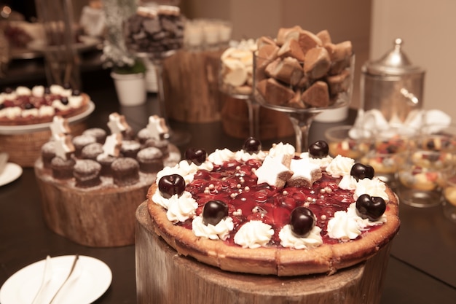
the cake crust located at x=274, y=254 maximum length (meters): 0.3
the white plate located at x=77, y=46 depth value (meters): 2.5
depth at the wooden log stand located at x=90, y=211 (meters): 1.3
